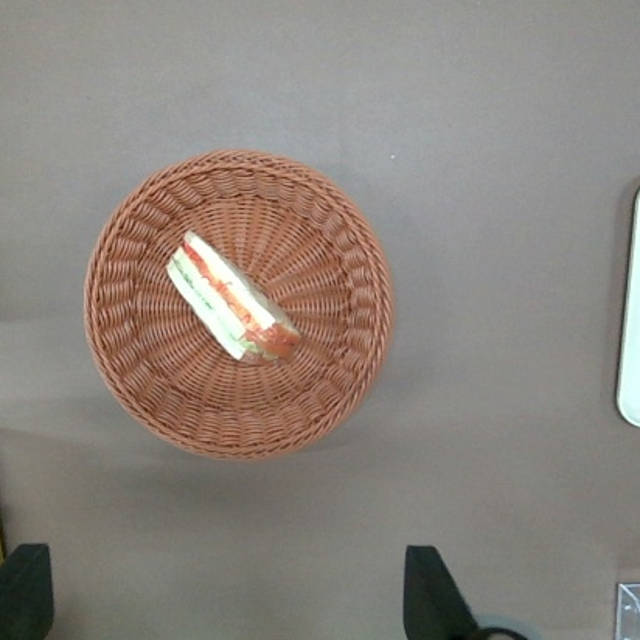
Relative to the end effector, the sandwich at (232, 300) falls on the left.
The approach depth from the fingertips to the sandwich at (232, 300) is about 37.3cm.
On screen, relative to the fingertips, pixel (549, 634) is lower.
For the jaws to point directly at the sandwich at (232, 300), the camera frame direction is up.
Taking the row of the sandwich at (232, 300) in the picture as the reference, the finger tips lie below it.
